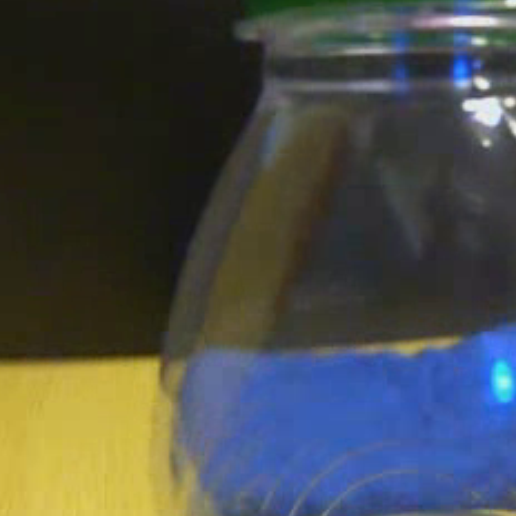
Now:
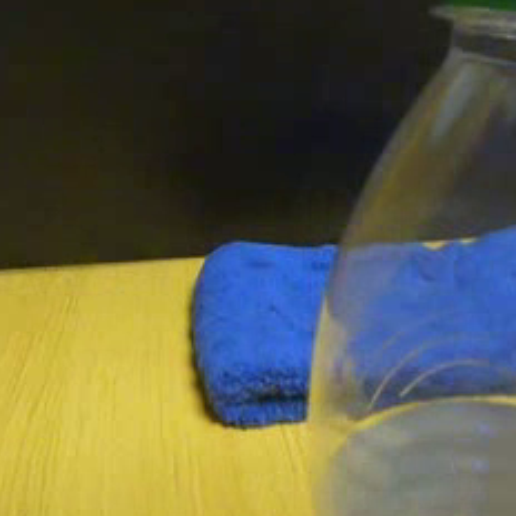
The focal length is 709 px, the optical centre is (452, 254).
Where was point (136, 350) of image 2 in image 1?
[102, 459]
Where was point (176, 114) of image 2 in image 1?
[144, 209]
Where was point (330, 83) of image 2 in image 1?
hidden
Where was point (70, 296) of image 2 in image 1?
[33, 392]
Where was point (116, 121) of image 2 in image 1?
[82, 214]
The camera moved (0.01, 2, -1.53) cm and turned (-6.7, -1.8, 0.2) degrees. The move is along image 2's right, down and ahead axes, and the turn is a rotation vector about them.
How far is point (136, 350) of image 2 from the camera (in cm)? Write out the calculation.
Match in image 1: (102, 459)
Lens distortion: too large to triangulate
Depth ≈ 33.4 cm
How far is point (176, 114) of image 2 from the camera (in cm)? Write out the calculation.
Match in image 1: (144, 209)
Lens distortion: too large to triangulate
Depth ≈ 35.6 cm
